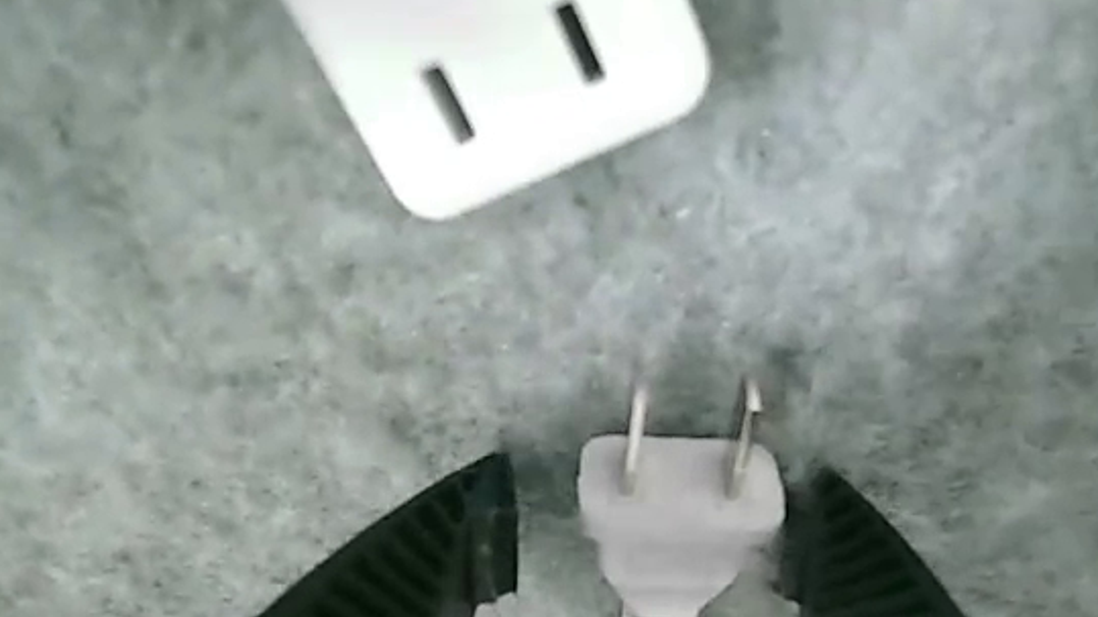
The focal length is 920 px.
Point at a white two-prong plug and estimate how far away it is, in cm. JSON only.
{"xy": [681, 508], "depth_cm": 10.5}
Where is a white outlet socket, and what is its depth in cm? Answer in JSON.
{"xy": [475, 17], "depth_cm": 7.2}
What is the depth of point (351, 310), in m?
0.11
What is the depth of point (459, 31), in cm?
7.3
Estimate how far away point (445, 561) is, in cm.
10.3
